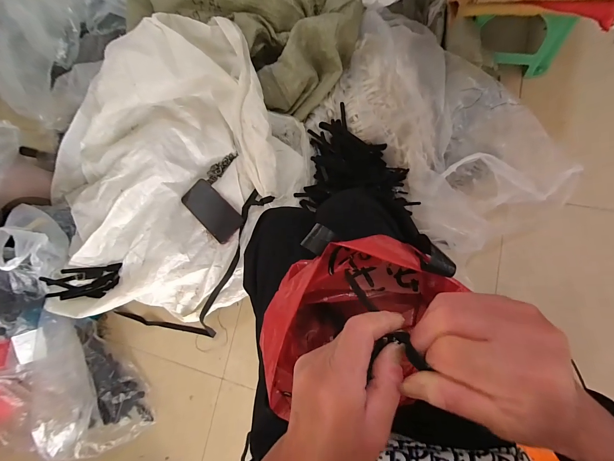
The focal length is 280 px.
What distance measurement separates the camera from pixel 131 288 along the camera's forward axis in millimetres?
638

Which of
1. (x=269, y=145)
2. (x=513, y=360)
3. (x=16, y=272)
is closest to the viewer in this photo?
(x=513, y=360)

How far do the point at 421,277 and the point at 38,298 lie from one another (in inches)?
37.41

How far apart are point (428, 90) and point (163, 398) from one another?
101.7 centimetres

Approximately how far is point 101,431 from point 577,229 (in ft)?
4.06

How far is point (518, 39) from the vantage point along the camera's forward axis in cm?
73.4

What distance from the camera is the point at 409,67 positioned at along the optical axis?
1.947 ft

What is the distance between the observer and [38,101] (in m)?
0.87

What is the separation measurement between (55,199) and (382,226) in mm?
1023

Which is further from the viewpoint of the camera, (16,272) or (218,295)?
(16,272)

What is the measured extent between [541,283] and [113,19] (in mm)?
1400

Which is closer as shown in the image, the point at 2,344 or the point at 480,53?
the point at 480,53

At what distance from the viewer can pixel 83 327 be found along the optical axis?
0.81 meters

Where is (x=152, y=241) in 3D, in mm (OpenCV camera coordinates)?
(-354, 26, 650)

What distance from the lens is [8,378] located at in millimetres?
684

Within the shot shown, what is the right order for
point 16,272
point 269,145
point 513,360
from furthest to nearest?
1. point 16,272
2. point 269,145
3. point 513,360

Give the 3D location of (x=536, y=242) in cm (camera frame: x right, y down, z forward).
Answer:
(53.3, 2.7, 65.8)

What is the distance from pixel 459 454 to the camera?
0.941 feet

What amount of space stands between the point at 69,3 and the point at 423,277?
1.21 m

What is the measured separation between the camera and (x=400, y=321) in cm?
18.2

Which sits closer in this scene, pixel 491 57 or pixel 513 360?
pixel 513 360

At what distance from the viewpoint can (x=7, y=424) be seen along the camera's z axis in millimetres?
711

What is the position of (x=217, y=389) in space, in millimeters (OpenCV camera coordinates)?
(-233, 414, 735)
